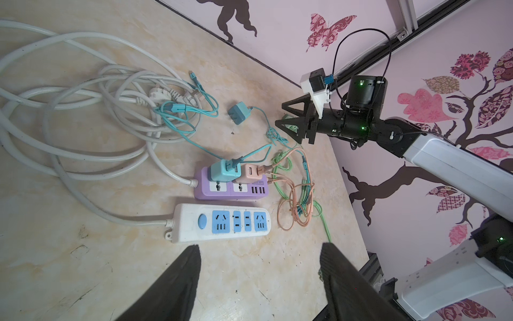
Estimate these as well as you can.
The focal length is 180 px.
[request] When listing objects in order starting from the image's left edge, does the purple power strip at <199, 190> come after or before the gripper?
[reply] before
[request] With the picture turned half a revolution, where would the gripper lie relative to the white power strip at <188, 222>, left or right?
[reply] left
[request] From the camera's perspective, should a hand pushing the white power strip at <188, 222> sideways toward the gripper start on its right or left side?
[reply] left
